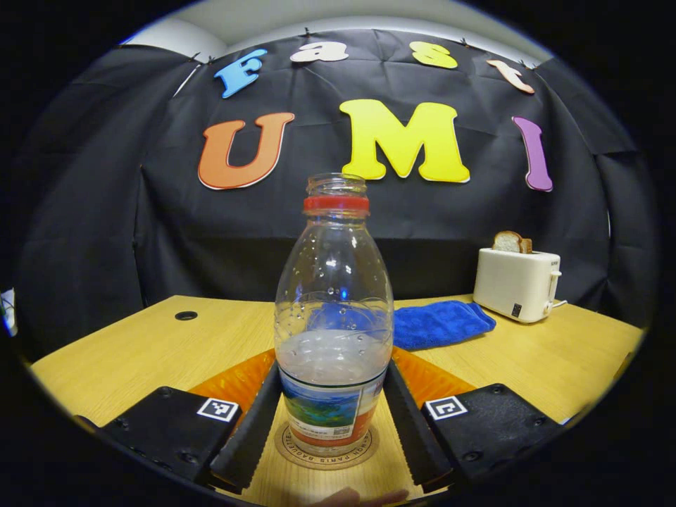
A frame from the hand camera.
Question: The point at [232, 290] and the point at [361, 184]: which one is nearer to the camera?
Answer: point at [361, 184]

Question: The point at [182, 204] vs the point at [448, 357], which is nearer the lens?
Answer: point at [448, 357]

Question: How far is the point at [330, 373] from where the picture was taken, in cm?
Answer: 8.6

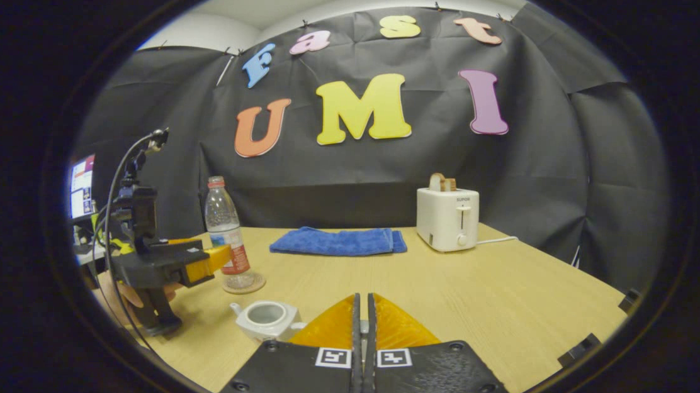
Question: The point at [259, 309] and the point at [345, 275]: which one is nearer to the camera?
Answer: point at [259, 309]

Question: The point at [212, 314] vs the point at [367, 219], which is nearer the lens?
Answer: point at [212, 314]

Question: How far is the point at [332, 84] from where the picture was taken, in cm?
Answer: 79.4

